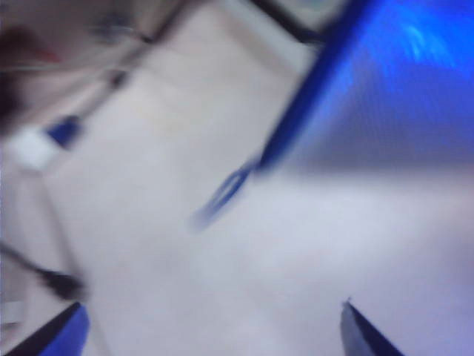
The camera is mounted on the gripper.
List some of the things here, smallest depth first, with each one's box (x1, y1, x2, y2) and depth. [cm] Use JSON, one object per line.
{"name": "black cable", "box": [0, 242, 84, 300], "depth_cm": 32.1}
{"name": "black cable", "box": [250, 0, 324, 44], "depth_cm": 34.4}

